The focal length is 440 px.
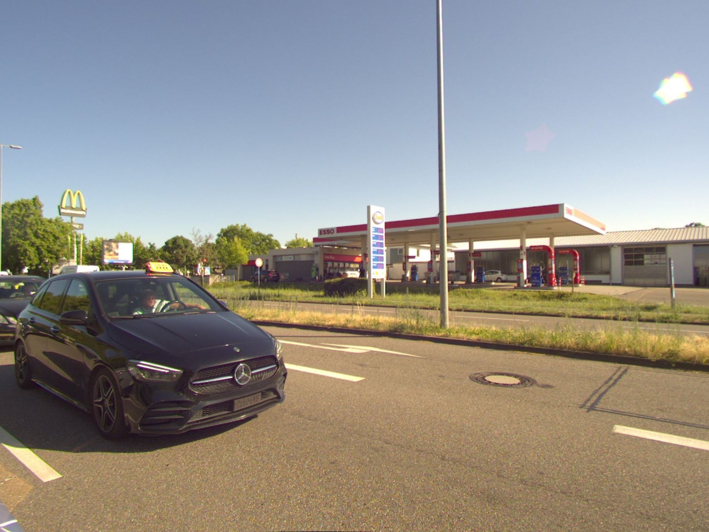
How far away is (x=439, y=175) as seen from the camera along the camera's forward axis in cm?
999

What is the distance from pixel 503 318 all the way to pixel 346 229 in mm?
26271

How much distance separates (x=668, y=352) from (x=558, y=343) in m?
1.54

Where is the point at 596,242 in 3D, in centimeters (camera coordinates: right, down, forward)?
(2737, -259, 5247)

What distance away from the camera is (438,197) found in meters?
9.83

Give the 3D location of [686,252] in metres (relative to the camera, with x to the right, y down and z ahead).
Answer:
(33.23, -1.30, 47.01)

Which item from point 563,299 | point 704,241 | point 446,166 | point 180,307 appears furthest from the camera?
point 704,241

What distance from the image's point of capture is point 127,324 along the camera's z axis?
243 inches

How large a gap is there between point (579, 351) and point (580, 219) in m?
31.6

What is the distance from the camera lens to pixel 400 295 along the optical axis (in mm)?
30816

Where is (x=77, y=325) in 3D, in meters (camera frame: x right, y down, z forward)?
(-2.75, 0.57, 4.22)

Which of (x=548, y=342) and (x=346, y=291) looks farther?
(x=346, y=291)

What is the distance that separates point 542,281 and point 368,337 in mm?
29618

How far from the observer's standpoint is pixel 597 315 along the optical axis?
62.8 ft

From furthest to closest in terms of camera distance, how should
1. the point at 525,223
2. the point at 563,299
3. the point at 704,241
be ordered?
the point at 704,241 → the point at 525,223 → the point at 563,299

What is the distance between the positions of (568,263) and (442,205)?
37602 mm

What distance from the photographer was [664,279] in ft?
158

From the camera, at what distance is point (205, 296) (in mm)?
5438

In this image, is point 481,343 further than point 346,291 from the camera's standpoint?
No

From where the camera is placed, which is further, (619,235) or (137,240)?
(137,240)

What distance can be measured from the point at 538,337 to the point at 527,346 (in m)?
0.33

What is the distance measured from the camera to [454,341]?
9090mm

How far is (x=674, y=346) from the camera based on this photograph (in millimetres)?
7494
